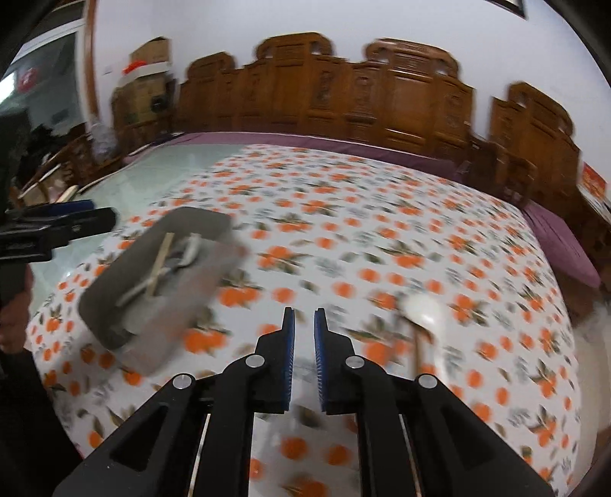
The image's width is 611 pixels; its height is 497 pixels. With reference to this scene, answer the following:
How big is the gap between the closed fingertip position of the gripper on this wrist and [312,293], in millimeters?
130

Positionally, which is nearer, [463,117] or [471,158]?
[471,158]

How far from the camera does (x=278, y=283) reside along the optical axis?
0.881ft

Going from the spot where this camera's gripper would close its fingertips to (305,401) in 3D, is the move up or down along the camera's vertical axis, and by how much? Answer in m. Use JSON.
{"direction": "down", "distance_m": 0.083}

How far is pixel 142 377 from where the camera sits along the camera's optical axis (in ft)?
0.56

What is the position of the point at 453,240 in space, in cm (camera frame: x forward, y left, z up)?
(33.0, -24.6, 2.9)

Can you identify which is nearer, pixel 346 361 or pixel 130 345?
pixel 346 361

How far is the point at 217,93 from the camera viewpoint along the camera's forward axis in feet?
4.28

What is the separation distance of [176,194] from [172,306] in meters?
0.36

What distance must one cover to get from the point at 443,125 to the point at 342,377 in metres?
1.29

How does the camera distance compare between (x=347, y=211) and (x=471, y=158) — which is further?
(x=471, y=158)

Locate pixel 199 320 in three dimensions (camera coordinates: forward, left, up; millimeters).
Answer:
(228, 112, -66)

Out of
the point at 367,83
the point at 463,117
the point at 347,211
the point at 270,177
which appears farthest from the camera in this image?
the point at 367,83

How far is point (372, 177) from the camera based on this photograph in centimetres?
49.4

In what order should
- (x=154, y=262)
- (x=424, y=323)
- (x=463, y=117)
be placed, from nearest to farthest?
(x=424, y=323), (x=154, y=262), (x=463, y=117)

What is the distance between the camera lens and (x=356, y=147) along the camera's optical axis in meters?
1.02

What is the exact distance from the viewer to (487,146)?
0.56 m

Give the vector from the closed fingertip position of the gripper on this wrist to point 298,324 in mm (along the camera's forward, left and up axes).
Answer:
(100, 7, -29)

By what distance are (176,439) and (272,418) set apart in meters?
0.14

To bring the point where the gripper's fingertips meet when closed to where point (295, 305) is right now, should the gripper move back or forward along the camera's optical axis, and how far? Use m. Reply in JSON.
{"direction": "forward", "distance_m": 0.117}

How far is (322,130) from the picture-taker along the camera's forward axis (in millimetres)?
1170

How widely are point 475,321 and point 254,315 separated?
25.6 centimetres

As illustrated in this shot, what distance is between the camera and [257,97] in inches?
48.10

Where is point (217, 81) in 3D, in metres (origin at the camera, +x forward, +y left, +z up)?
(1.259, 0.628, 1.273)

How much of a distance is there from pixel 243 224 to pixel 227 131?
4.632 feet

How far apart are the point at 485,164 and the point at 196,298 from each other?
92.3 cm

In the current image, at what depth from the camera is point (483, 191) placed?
22.99 inches
